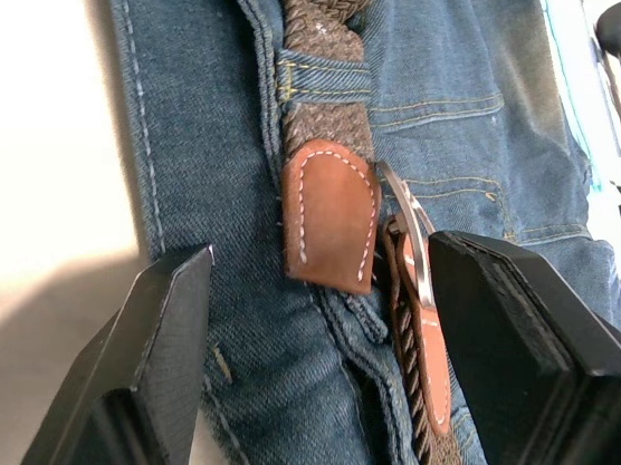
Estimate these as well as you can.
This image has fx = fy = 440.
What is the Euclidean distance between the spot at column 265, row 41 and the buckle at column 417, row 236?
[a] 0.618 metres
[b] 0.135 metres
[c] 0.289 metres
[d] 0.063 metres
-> d
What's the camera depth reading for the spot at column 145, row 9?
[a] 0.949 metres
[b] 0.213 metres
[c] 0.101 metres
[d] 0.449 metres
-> c
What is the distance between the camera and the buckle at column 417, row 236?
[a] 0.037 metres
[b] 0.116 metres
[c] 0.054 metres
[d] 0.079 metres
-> b
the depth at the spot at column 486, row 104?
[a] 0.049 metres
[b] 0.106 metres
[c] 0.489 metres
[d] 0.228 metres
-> d
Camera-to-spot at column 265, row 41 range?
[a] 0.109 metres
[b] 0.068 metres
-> a
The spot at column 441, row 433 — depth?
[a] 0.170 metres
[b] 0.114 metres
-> b
